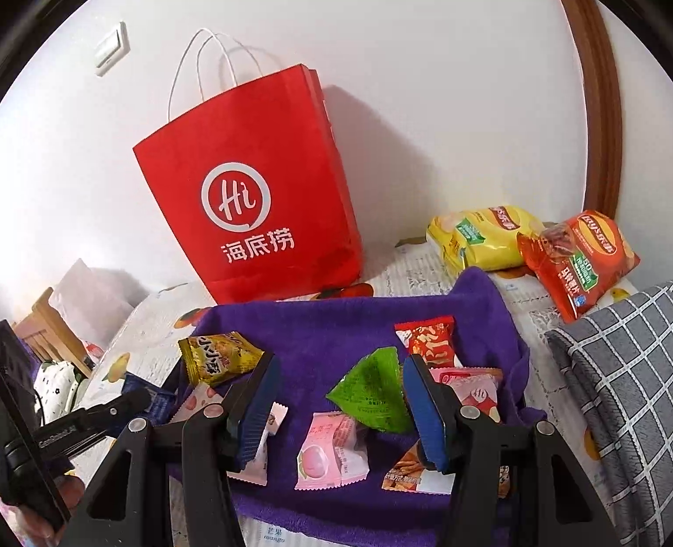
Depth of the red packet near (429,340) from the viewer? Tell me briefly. About 21.2 centimetres from the camera.
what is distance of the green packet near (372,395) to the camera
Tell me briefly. Approximately 15.6 centimetres.
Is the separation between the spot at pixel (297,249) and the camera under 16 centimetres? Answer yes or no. no
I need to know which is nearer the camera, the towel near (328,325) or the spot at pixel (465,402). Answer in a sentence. The closer one is the spot at pixel (465,402).
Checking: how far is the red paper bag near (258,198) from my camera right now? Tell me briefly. Close to 27.4 centimetres.
